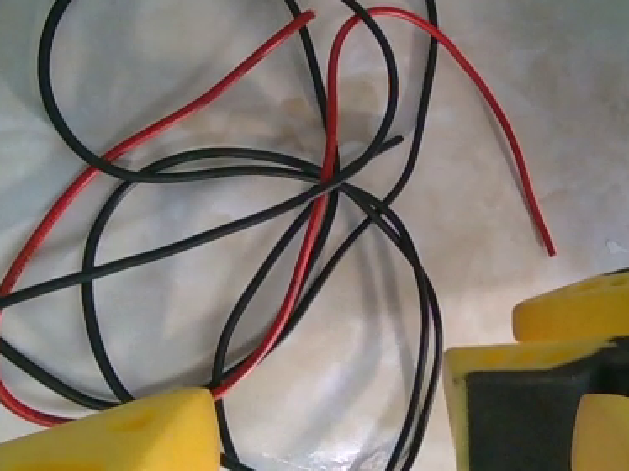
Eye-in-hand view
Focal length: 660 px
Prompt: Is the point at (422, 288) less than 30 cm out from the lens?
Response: Yes

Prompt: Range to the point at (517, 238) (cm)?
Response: 28.0

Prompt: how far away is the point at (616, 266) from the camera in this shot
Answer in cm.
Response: 30.9

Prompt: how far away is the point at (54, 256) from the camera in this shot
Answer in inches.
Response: 7.9

